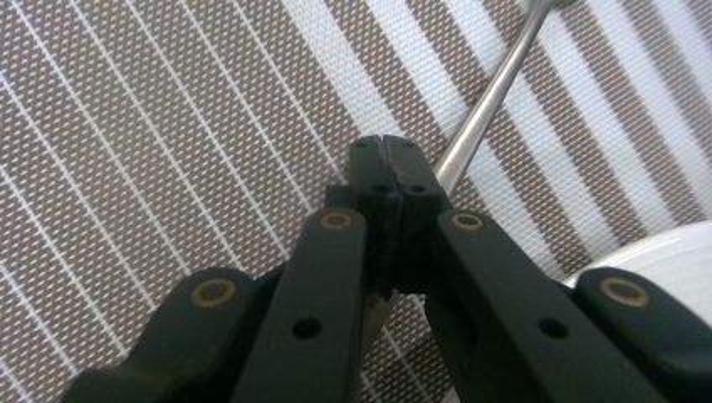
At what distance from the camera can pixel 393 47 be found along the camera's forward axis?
0.350 ft

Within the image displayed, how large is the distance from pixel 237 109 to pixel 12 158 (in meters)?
0.056

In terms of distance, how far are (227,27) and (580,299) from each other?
10.5 cm

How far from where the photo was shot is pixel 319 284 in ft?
0.197

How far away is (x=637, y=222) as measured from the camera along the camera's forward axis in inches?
4.64

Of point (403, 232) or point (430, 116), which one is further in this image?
point (430, 116)

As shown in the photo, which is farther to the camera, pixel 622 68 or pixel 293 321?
pixel 622 68

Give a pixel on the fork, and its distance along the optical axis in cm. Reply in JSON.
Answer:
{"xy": [487, 101], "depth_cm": 10.9}

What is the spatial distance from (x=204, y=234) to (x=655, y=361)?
96 mm

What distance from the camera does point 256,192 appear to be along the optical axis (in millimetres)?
100

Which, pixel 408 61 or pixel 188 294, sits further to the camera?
pixel 408 61

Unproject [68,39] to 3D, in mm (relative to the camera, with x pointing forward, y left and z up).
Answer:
(93, 74, 42)

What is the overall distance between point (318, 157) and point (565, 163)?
7.7cm

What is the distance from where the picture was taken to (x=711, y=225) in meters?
0.082

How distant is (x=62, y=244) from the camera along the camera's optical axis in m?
0.093

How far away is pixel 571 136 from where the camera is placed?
115mm

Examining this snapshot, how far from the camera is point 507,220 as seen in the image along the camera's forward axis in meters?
0.111

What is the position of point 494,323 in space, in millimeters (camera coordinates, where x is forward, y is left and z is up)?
(55, -21, -18)
